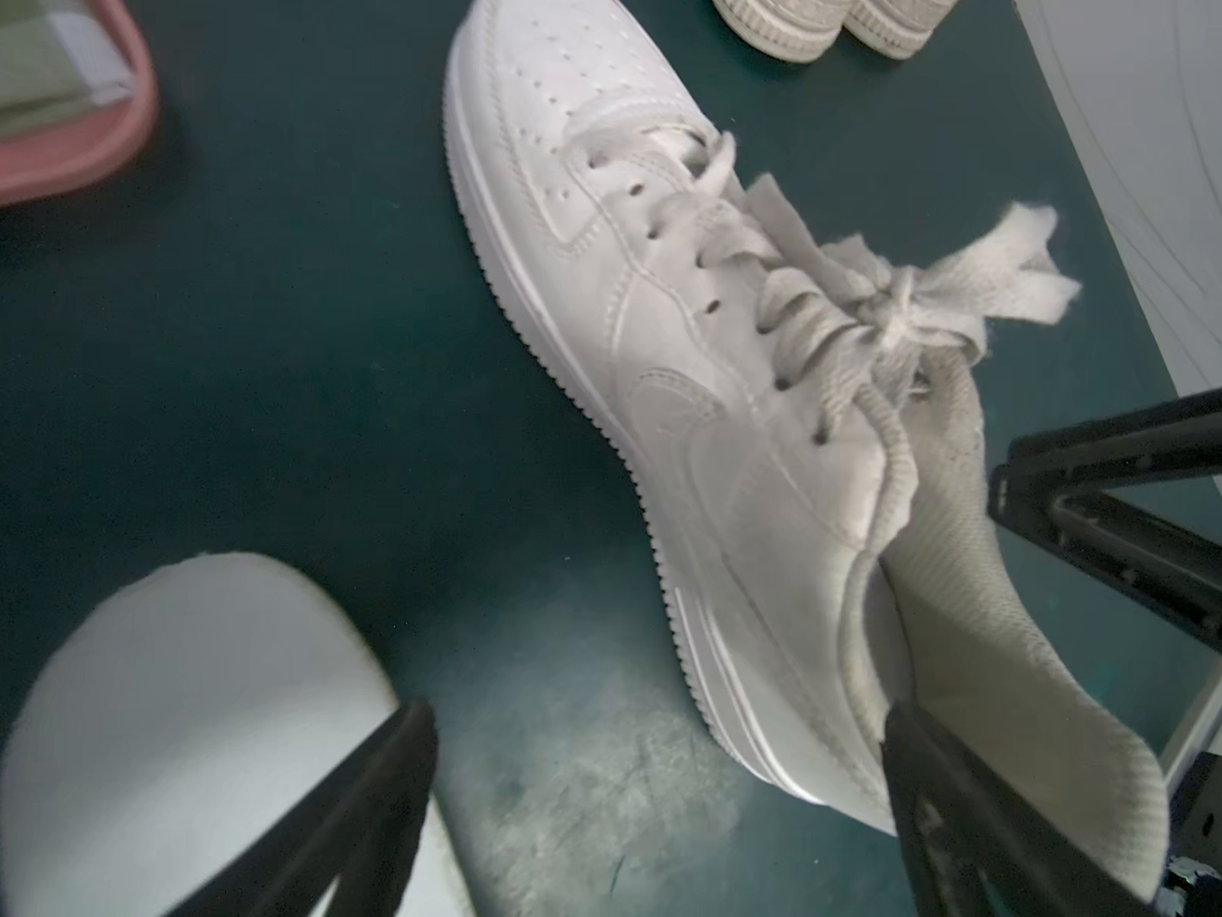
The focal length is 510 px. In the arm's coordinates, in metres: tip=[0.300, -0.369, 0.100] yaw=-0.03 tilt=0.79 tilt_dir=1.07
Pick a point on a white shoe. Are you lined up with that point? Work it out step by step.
White shoe: pixel (900, 36)
Going straight down, the gripper lands at: (561, 666)
Gap right in the image: about 0.162 m
Gap up in the image: about 0.286 m
Image right, in the arm's axes = (cos(yaw), sin(yaw)) = (cos(-0.03), sin(-0.03)) = (1.000, -0.030)
Image up, in the arm's axes = (-sin(yaw), cos(yaw)) = (0.030, 1.000)
Move = gap right * image right + gap up * image up = 0.162 * (1.000, -0.030) + 0.286 * (0.030, 1.000) = (0.171, 0.281) m
Goal = tip + move = (0.300, -0.369) + (0.171, 0.281) = (0.471, -0.088) m
Length of the move = sqrt(0.171^2 + 0.281^2) = 0.329 m
Lined up (within 0.02 m)? 0.329 >= 0.02, so no
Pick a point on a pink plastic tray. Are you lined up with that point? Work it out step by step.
Pink plastic tray: pixel (70, 160)
Going straight down, the gripper lands at: (561, 666)
Gap right in the image: about -0.133 m
Gap up in the image: about 0.124 m
Image right, in the arm's axes = (cos(yaw), sin(yaw)) = (cos(-0.03), sin(-0.03)) = (1.000, -0.030)
Image up, in the arm's axes = (-sin(yaw), cos(yaw)) = (0.030, 1.000)
Move = gap right * image right + gap up * image up = -0.133 * (1.000, -0.030) + 0.124 * (0.030, 1.000) = (-0.129, 0.128) m
Goal = tip + move = (0.300, -0.369) + (-0.129, 0.128) = (0.171, -0.241) m
Length of the move = sqrt((-0.129)^2 + 0.128^2) = 0.182 m
Lined up (within 0.02 m)? 0.182 >= 0.02, so no
